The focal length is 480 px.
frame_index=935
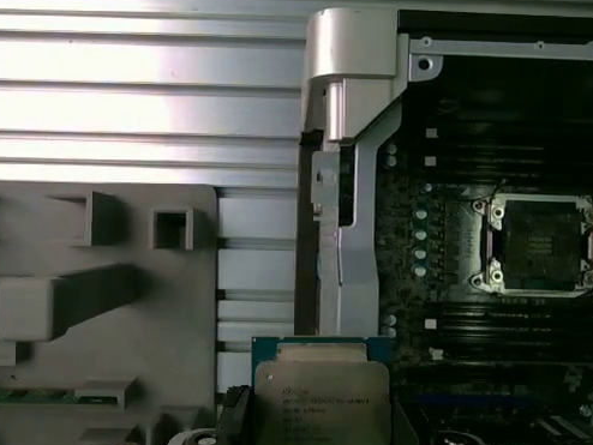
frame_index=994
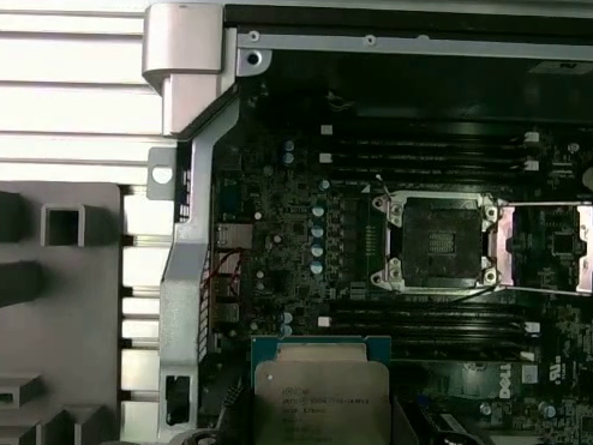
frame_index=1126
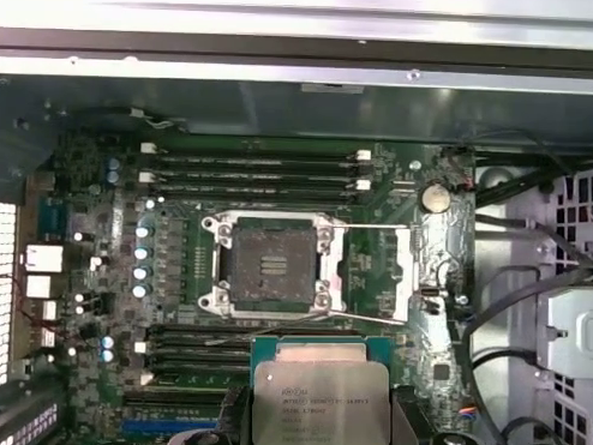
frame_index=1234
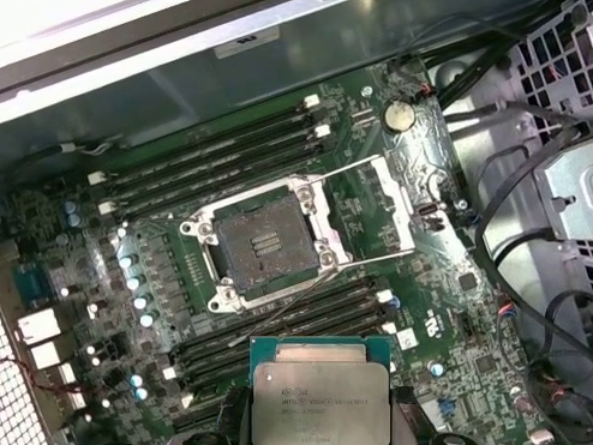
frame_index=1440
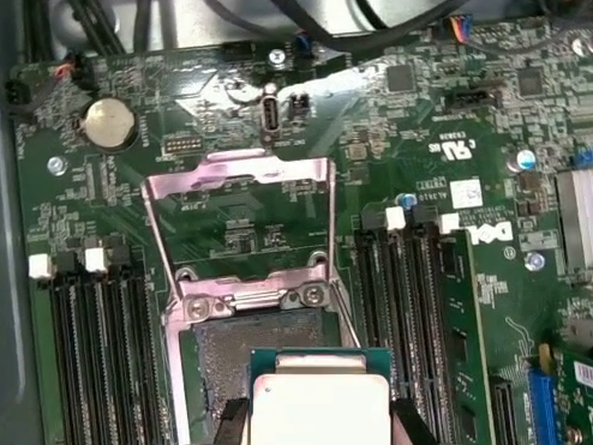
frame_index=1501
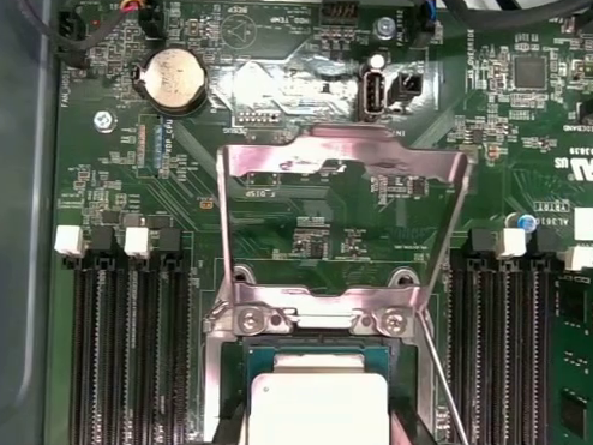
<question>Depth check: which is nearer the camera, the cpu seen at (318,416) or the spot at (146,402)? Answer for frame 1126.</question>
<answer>The cpu seen at (318,416)</answer>
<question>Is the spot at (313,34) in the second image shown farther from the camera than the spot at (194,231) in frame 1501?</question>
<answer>Yes</answer>
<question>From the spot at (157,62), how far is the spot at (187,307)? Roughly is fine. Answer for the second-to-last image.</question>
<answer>4 in</answer>
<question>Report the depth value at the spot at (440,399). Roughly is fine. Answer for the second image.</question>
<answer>14 in</answer>
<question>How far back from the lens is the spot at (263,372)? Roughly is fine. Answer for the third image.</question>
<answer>6 in</answer>
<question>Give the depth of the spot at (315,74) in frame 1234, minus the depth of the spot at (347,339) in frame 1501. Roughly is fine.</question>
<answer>6 in</answer>
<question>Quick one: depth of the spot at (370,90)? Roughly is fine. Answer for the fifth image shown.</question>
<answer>8 in</answer>
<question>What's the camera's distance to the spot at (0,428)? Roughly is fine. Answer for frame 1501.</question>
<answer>5 in</answer>
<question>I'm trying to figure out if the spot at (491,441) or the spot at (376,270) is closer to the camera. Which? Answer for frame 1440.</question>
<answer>The spot at (491,441)</answer>
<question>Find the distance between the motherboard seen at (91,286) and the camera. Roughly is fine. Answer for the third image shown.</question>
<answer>13 in</answer>
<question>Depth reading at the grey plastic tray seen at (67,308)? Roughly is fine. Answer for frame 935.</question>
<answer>10 in</answer>
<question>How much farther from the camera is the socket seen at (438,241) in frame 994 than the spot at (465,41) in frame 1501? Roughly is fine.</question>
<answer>7 in</answer>
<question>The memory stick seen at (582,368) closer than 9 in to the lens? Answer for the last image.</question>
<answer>Yes</answer>
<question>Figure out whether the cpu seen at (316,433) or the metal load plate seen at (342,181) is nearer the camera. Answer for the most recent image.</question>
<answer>The cpu</answer>
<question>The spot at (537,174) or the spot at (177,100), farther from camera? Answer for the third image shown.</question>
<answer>The spot at (537,174)</answer>
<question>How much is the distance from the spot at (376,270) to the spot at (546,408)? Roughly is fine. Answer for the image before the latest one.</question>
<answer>4 in</answer>
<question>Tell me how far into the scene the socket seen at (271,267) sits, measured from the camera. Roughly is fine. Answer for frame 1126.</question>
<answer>13 in</answer>
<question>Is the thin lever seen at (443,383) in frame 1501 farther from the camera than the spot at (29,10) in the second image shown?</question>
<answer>No</answer>
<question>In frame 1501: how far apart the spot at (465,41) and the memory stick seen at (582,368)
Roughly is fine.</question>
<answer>4 in</answer>
